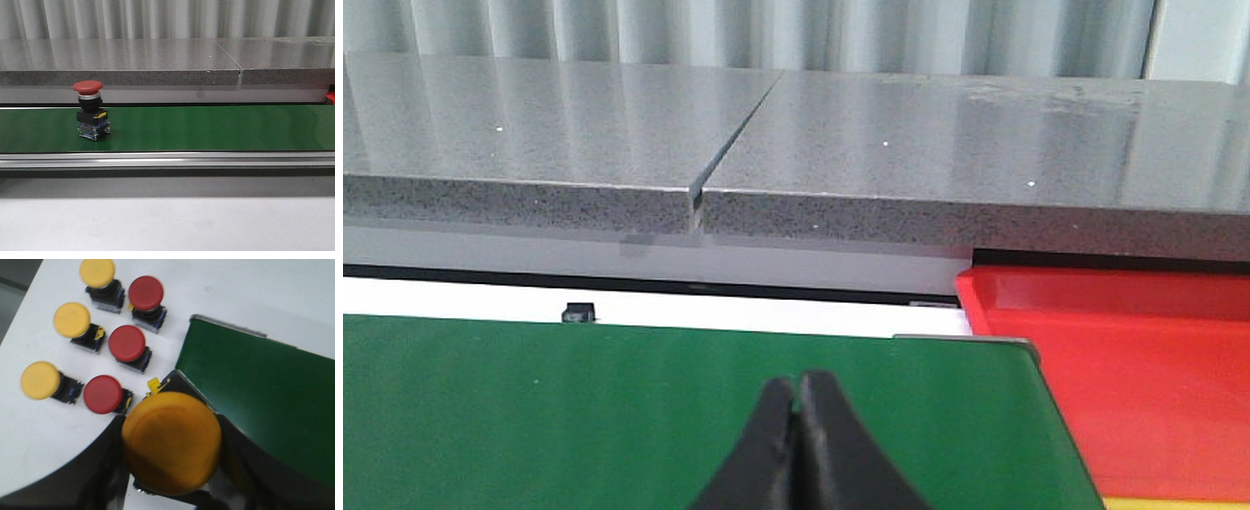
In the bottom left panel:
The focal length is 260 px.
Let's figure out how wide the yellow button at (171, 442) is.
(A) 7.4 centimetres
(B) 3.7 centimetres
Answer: (B)
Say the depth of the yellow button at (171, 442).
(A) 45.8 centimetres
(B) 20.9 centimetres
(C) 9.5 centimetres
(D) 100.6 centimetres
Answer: (C)
